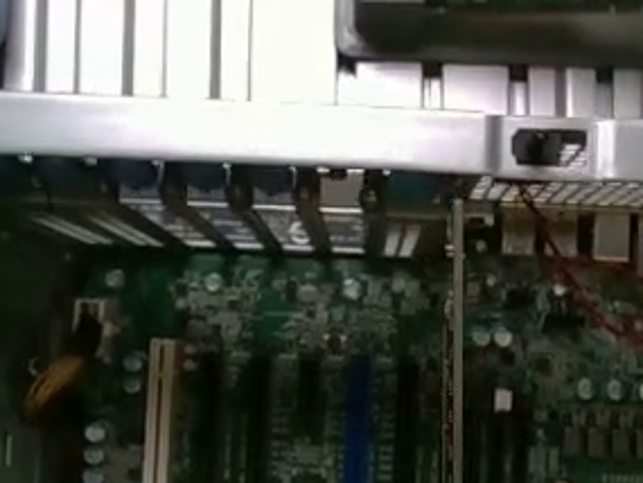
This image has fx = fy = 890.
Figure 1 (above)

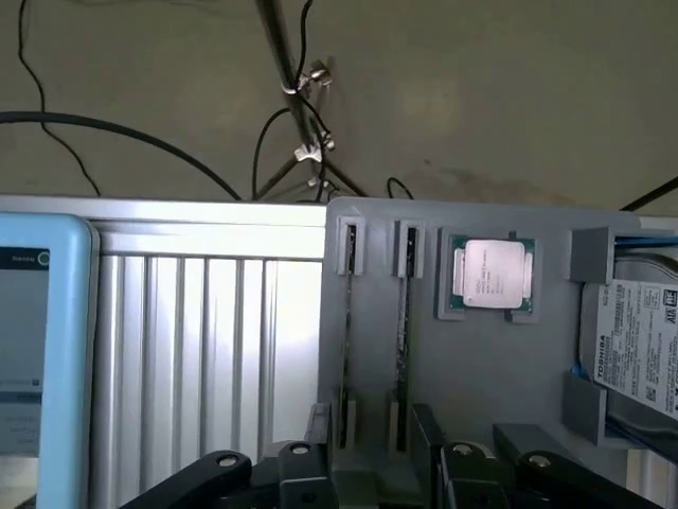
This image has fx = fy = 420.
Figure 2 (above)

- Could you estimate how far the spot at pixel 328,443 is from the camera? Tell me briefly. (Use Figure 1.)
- Its depth is about 0.373m.
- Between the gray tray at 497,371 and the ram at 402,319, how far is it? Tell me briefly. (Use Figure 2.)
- 0.073m
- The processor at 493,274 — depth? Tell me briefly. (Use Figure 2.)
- It's 0.259m away.
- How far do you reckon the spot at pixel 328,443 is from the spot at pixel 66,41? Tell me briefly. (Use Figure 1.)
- My estimate is 0.216m.
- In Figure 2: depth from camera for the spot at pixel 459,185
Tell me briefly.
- About 1.134m from the camera.
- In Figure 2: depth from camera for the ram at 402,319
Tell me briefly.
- The depth is 0.268m.
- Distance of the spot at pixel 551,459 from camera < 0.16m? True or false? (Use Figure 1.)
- False
